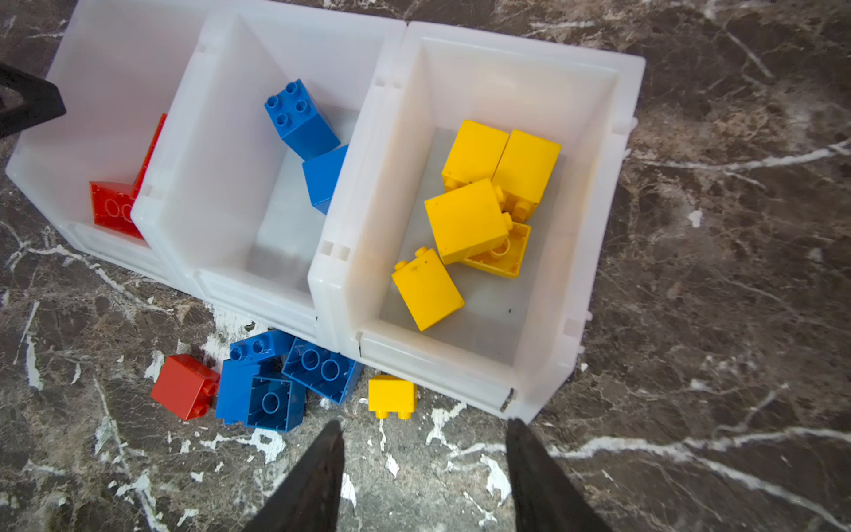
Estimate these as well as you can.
1. To push the yellow lego at (527, 163) toward the studded blue brick at (306, 131), should I put my hand on the left or right side of the yellow lego at (527, 163), as seen from the camera?
right
2. To get the studded blue brick at (306, 131) sliding toward the yellow lego at (527, 163), which side of it do I hit, right or left, camera view?
left
